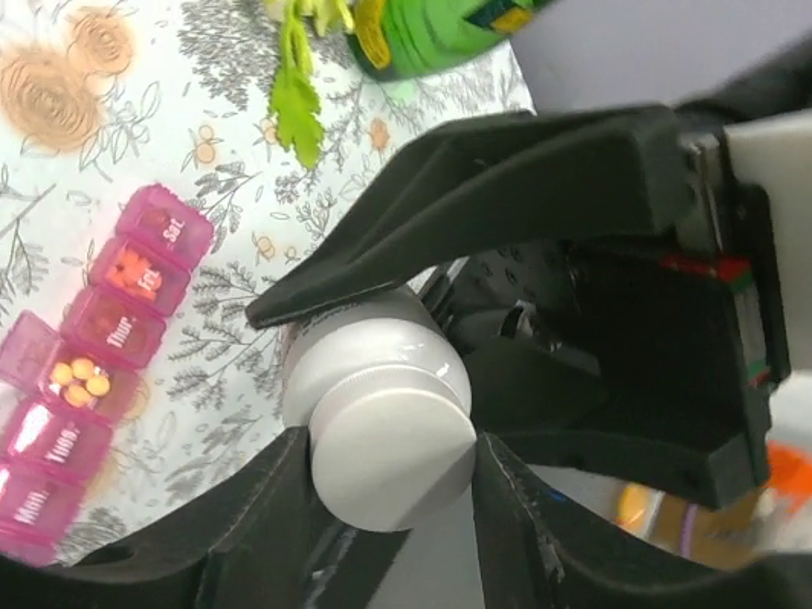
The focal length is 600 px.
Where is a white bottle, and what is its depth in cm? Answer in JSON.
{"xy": [374, 380], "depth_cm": 13.4}
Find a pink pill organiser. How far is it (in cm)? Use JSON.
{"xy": [77, 370], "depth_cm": 28.1}
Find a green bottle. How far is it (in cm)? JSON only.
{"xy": [405, 38], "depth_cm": 36.5}
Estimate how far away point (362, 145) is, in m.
0.410
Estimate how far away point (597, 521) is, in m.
0.089
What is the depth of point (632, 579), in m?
0.060
